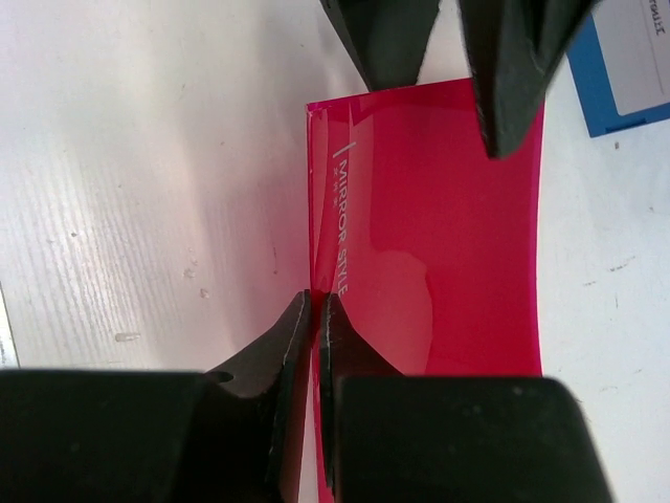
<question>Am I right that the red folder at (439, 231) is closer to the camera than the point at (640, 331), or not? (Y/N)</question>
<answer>Y</answer>
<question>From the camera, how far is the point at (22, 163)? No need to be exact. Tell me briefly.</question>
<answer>Close to 0.23m.</answer>
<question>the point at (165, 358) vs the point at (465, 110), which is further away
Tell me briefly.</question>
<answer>The more distant is the point at (165, 358).</answer>
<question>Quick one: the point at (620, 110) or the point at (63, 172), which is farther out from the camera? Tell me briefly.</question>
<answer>The farther one is the point at (620, 110).</answer>
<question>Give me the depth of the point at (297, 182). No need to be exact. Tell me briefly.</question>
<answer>It's about 0.28m away.</answer>
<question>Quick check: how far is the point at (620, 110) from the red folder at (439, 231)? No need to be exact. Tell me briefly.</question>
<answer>Just about 0.24m.</answer>
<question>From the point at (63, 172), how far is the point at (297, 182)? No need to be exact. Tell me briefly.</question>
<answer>My estimate is 0.14m.</answer>
